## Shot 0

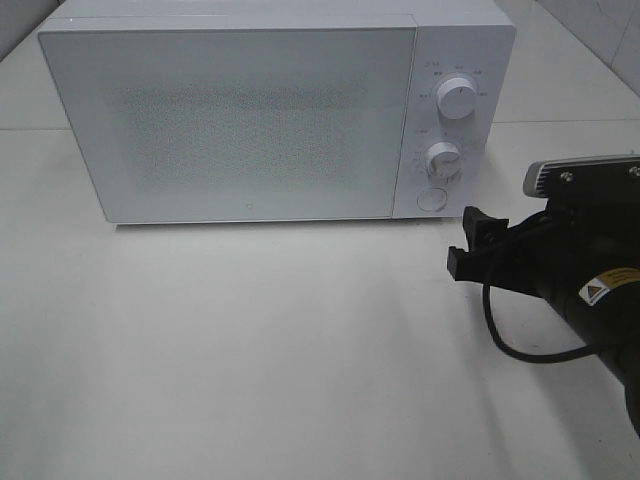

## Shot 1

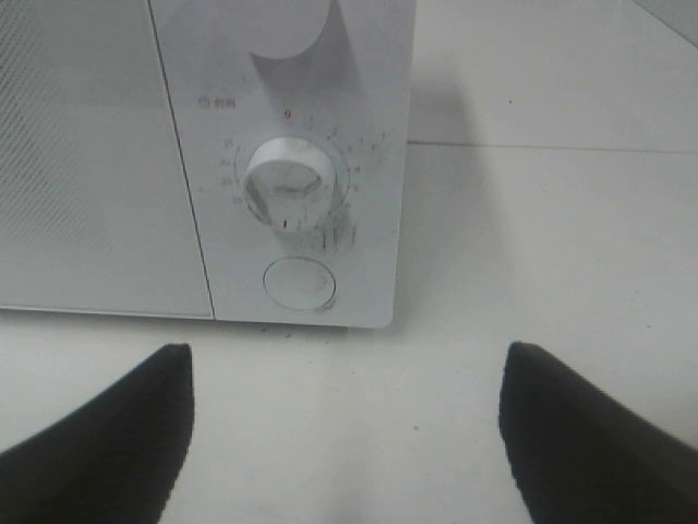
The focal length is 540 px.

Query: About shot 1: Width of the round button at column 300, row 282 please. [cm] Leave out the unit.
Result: 4
